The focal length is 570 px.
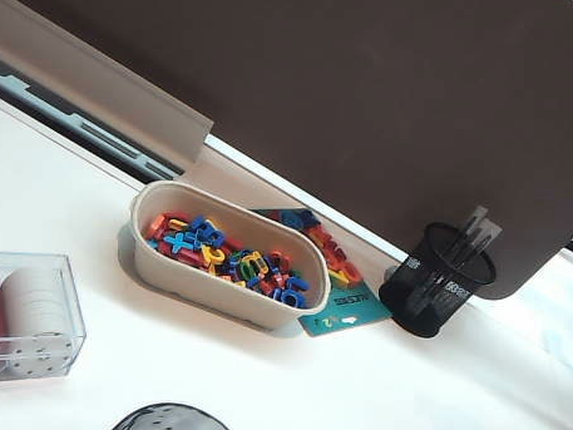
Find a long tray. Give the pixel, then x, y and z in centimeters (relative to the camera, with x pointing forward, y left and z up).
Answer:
(230, 263), at (51.8, 5.1, -4.5)

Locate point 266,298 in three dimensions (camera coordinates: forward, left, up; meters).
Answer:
(0.473, 0.017, -0.070)

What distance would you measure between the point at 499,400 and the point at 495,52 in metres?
0.366

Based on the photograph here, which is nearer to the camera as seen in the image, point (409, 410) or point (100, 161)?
point (409, 410)

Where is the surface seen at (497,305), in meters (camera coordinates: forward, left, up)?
(0.768, -0.288, -0.123)

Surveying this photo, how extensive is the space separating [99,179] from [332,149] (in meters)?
0.260

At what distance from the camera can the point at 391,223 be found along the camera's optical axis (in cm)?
69.4

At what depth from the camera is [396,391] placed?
53.8 centimetres

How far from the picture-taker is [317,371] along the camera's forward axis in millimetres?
508

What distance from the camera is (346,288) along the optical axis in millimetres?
624

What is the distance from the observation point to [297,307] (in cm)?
50.5

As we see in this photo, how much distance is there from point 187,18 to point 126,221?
243 millimetres

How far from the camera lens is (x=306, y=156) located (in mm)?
679

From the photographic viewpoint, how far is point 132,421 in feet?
0.936

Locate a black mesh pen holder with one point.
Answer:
[438,281]

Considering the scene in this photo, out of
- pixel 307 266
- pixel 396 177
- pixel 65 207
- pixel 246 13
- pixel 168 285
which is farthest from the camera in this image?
pixel 396 177

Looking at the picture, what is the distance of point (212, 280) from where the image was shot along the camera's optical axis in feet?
1.520

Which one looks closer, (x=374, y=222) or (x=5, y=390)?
(x=5, y=390)

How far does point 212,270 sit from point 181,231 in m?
0.051
